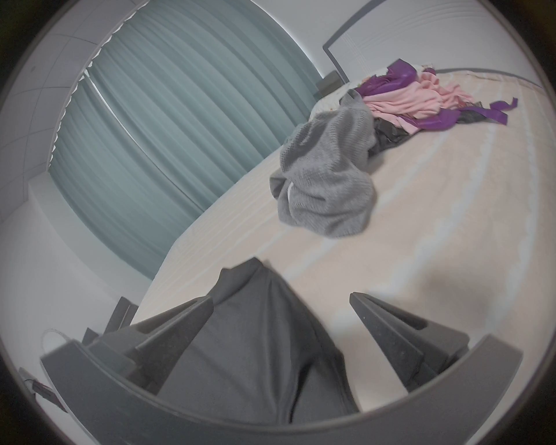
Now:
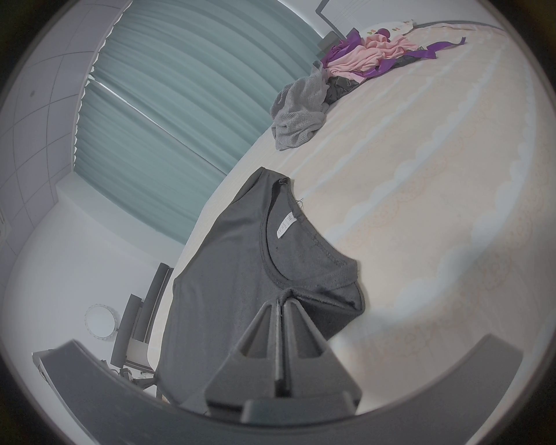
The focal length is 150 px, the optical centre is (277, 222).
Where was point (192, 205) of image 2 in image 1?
[162, 238]
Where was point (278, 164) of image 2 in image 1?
[289, 261]
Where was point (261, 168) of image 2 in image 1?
[256, 260]
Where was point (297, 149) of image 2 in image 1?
[334, 243]
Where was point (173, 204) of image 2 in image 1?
[140, 234]
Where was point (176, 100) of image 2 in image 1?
[161, 119]
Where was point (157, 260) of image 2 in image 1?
[118, 293]
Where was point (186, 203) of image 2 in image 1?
[154, 235]
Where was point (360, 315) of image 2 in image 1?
out of view
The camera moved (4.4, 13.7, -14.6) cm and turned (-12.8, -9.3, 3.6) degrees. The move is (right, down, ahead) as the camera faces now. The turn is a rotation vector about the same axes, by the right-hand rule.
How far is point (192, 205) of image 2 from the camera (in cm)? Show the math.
In image 1: (162, 238)
Lens distortion: too large to triangulate
Estimated depth ≈ 188.3 cm
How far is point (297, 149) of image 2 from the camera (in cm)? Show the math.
In image 1: (334, 243)
Lens distortion: small
Without the rotation = (334, 243) rotated by (12.8, 9.3, -3.6) degrees = (364, 205)
Parallax in x = 364 - 297 = 67 px
Pixels from centre = 364 - 277 = 87 px
Depth = (focal length × move right - pixels from centre × move ahead) / parallax = (150 × 4.4 - 87 × (-14.6)) / 67 = (660 - (-1270.2)) / 67 = 1930.2 / 67 = 28.8 cm
